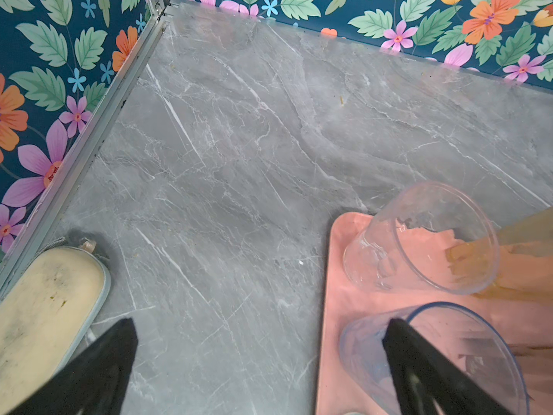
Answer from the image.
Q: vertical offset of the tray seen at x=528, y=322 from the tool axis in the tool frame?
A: Down by 0.192 meters
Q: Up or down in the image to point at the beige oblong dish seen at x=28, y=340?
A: Down
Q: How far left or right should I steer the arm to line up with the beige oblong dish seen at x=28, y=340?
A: Left by 0.206 meters
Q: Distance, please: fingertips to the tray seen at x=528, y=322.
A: 0.400 meters
